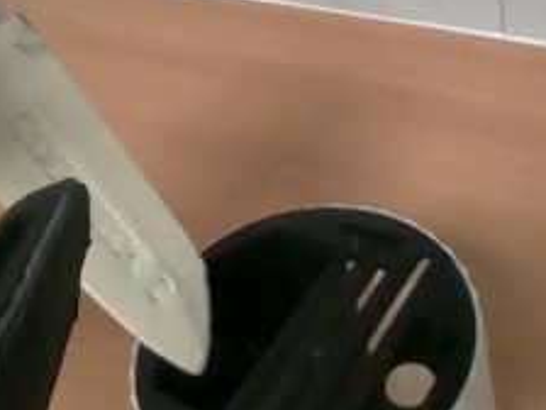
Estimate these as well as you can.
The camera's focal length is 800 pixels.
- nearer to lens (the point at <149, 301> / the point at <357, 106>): point at <149, 301>
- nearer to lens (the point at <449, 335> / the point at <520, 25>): point at <449, 335>
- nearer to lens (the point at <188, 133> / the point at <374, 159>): point at <374, 159>
